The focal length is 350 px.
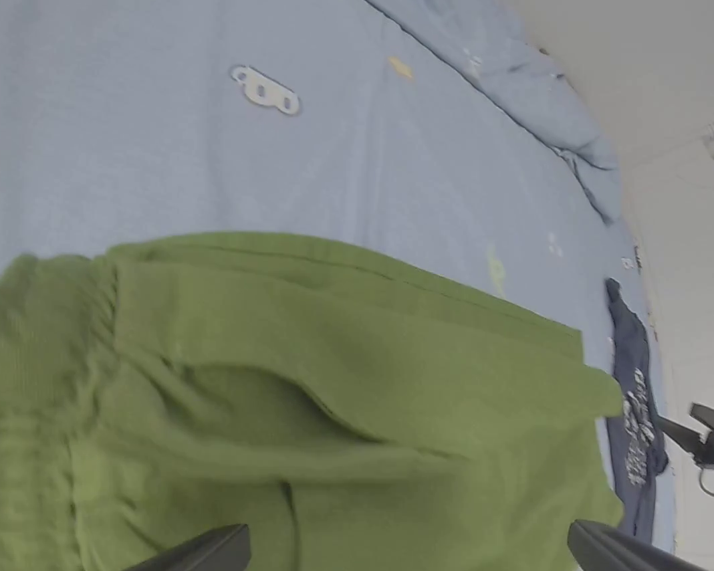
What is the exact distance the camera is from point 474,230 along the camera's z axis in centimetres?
32.0

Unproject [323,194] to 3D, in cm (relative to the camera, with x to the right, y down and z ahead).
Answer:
(-2.2, -5.9, 22.6)

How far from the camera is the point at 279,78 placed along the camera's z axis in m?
0.24

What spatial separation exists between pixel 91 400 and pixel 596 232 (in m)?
0.83

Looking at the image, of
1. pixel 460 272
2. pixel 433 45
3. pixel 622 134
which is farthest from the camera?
pixel 622 134

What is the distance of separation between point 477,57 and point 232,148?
438 millimetres

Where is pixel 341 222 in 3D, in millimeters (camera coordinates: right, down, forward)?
(-10, -40, 225)

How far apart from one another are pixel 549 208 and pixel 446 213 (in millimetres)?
293

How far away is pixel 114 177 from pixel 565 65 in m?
1.75

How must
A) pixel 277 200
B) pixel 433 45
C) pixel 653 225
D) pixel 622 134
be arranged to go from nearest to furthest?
pixel 277 200, pixel 433 45, pixel 653 225, pixel 622 134

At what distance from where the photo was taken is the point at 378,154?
27.3cm

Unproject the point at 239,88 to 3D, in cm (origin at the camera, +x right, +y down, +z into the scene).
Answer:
(-7.9, -13.1, 21.7)

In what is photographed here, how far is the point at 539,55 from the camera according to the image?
583 mm

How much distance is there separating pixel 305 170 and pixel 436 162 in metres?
0.15

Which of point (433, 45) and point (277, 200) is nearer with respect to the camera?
point (277, 200)

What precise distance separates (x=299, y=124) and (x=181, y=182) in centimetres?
9.8

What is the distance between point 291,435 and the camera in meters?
0.12

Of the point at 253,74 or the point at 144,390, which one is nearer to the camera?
the point at 144,390

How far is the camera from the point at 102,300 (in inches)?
4.47

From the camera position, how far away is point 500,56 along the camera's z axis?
1.562ft

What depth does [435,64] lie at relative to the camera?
0.42 m

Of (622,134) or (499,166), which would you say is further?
(622,134)

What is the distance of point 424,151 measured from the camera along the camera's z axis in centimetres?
31.6
